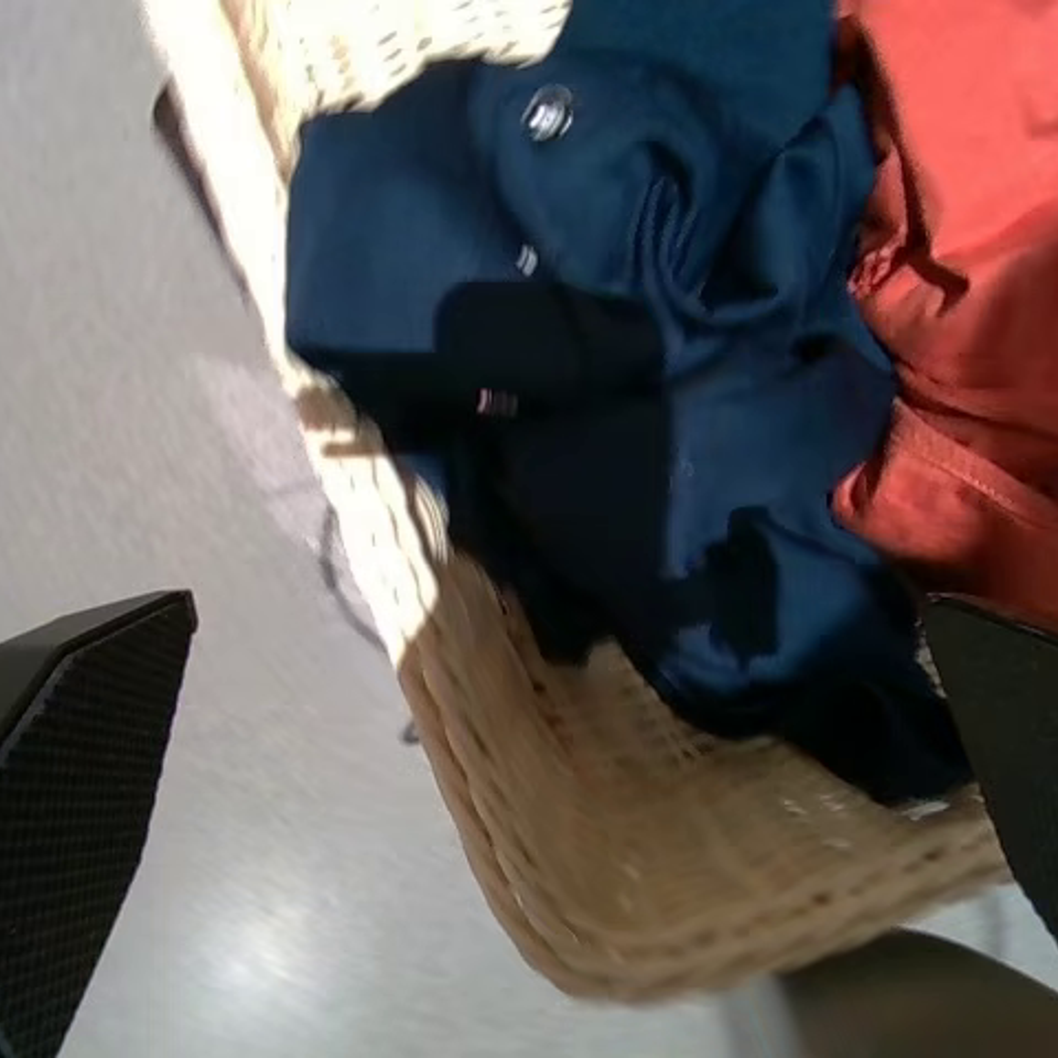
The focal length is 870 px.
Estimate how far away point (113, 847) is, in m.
0.090
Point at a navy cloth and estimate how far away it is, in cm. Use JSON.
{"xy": [596, 325], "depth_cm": 18.2}
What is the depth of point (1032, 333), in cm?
20.0
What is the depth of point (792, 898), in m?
0.199
